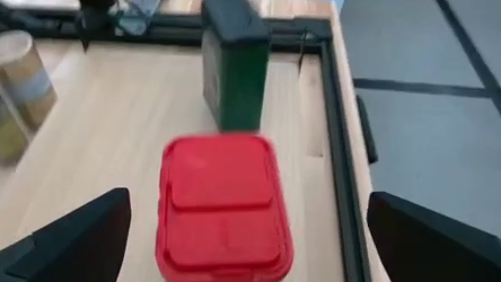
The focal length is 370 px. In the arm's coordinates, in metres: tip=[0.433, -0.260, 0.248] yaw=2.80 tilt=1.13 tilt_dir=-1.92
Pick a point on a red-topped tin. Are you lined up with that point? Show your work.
Red-topped tin: pixel (222, 231)
Where the gripper would land if lowered vertically: (245, 244)
Gap right in the picture ≈ -0.008 m
Gap up in the picture ≈ 0.005 m
Picture right, in the arm's axes = (cos(yaw), sin(yaw)) = (cos(2.80), sin(2.80)) = (-0.942, 0.335)
Picture up, in the arm's axes = (-sin(yaw), cos(yaw)) = (-0.335, -0.942)
Move = gap right × picture right + gap up × picture up = -0.008 × (-0.942, 0.335) + 0.005 × (-0.335, -0.942) = (0.006, -0.007) m
Goal = tip + move = (0.433, -0.260) + (0.006, -0.007) = (0.439, -0.267) m
Distance to move = √(0.006² + (-0.007)²) = 0.009 m
Lined up (within 0.02 m)? 0.009 < 0.02, so yes
